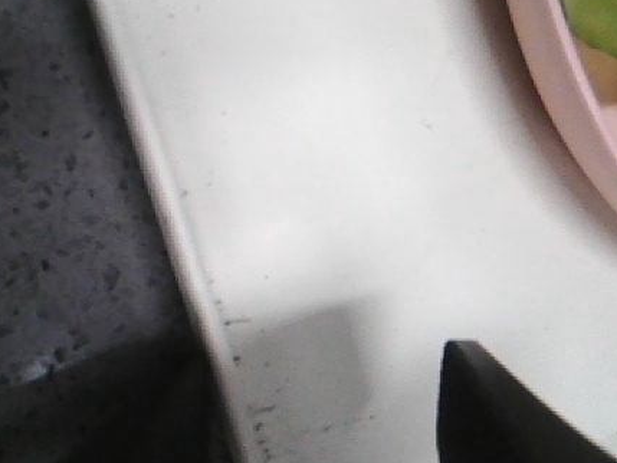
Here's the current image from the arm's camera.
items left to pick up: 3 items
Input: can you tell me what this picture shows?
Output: a blurry close-up of a smooth white surface with a raised edge on a dark speckled surface, with part of a pink-rimmed container holding something green at the top right and a dark gripper finger at the bottom.
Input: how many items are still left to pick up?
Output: 3 items left
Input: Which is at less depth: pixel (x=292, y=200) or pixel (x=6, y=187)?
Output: Pixel (x=6, y=187)
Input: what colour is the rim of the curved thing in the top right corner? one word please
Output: pink
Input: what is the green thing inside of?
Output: the green thing is inside the pink-rimmed container.
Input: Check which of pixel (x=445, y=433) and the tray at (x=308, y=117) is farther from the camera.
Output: The tray at (x=308, y=117)
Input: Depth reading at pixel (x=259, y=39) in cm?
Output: Around 13.8 centimeters
